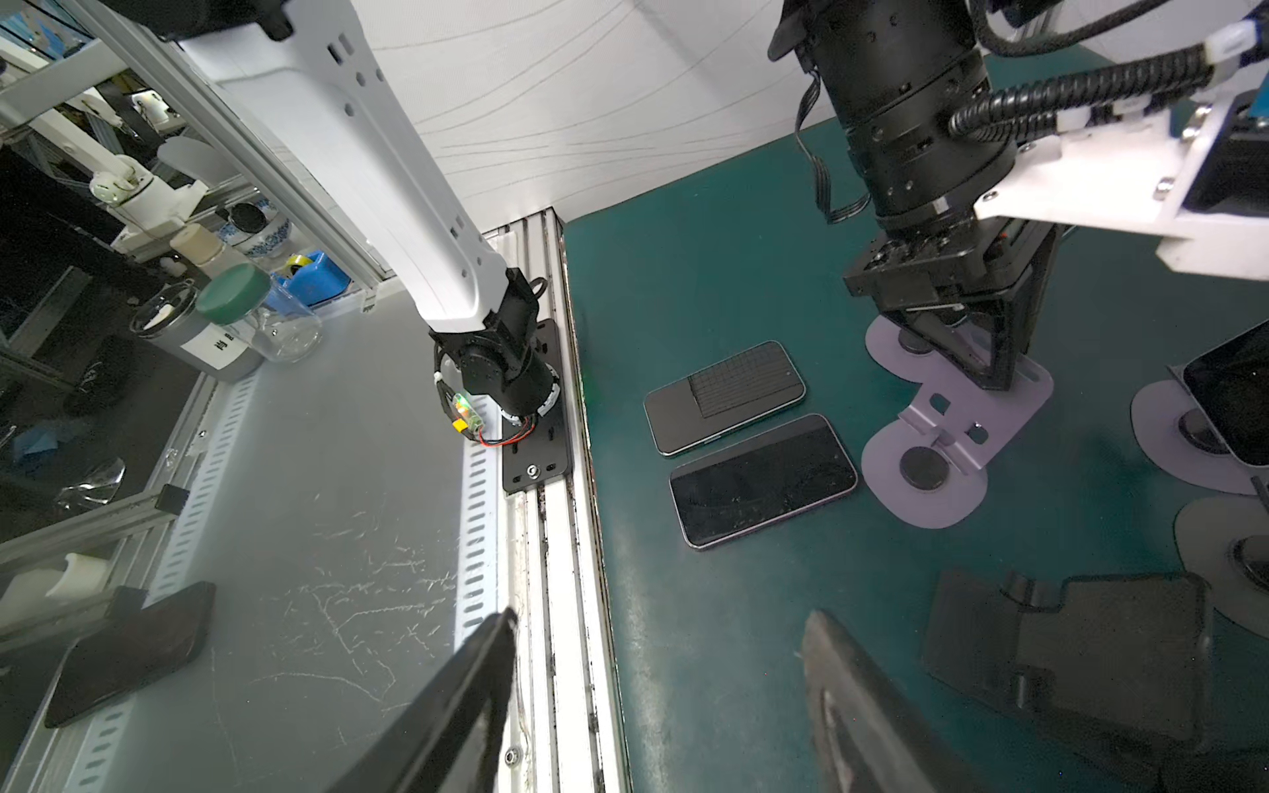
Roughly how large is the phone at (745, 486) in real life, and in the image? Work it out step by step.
Physical span ~ 15.0 cm
Endpoints: (677, 514), (843, 447)
Span in the image = sqrt((843 - 677)**2 + (514 - 447)**2) = 179 px
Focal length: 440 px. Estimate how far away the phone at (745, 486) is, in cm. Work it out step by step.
Distance = focal length * physical span / span in the image = 440 * 15.0 / 179 = 36.9 cm
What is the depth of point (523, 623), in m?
0.367
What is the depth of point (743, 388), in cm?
43.1
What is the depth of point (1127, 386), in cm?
34.9
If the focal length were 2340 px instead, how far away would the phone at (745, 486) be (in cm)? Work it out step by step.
Distance = focal length * physical span / span in the image = 2340 * 15.0 / 179 = 196.1 cm
